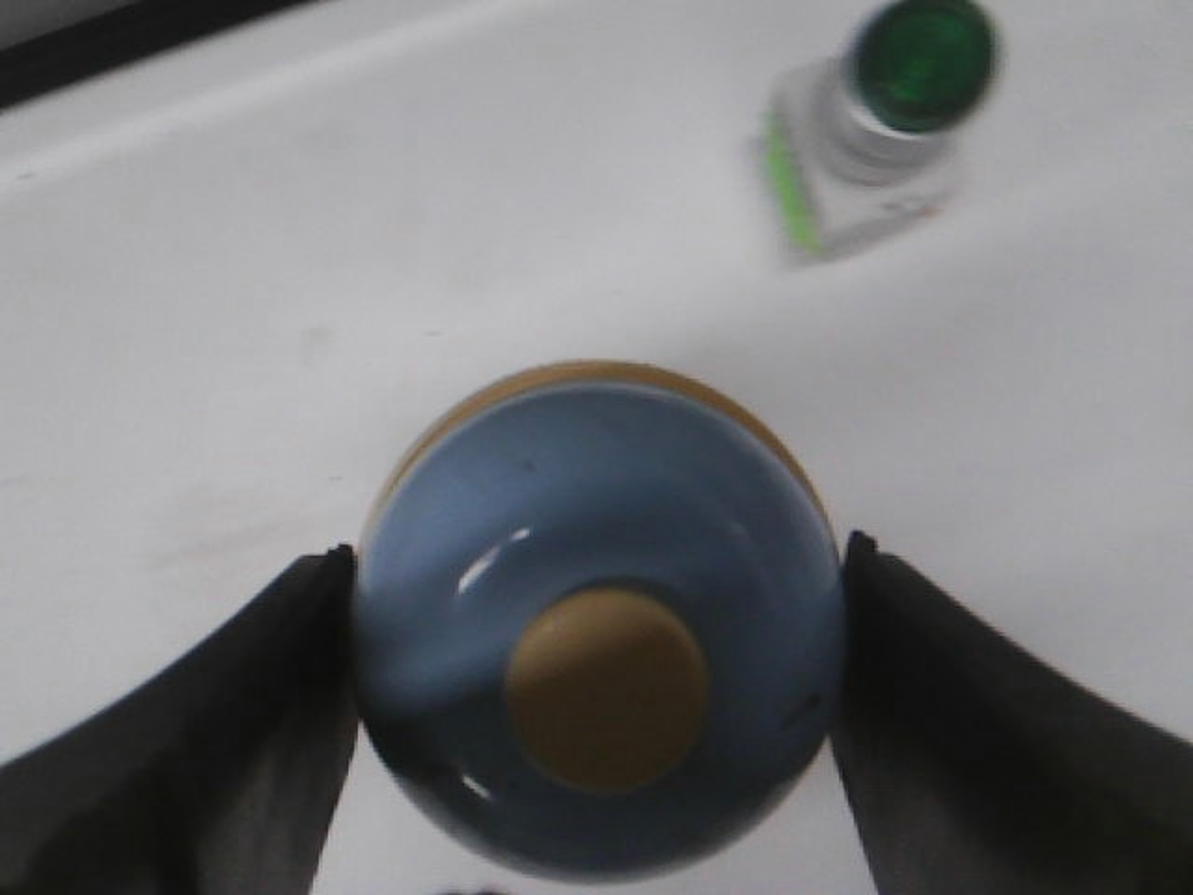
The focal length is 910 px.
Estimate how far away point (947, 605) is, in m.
0.10
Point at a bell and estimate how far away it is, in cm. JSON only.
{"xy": [597, 625], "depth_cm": 8.6}
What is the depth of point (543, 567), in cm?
8.9
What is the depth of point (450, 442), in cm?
9.8
